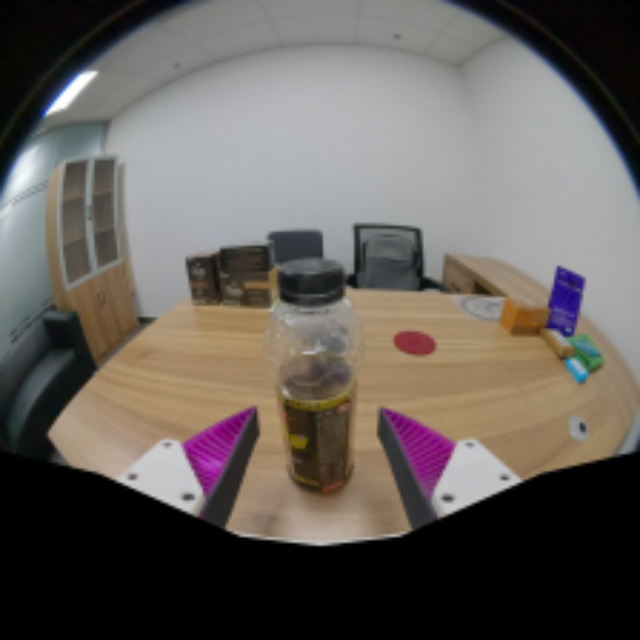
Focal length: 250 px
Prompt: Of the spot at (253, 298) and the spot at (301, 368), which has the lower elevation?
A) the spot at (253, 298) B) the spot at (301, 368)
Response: A

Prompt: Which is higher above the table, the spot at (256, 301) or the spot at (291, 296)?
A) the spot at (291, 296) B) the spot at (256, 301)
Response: A

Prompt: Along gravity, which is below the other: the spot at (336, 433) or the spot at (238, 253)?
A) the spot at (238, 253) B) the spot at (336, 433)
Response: B

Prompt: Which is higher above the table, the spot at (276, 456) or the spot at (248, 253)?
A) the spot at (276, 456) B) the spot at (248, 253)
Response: B

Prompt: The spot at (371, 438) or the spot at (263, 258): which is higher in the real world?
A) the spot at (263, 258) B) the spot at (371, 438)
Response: A

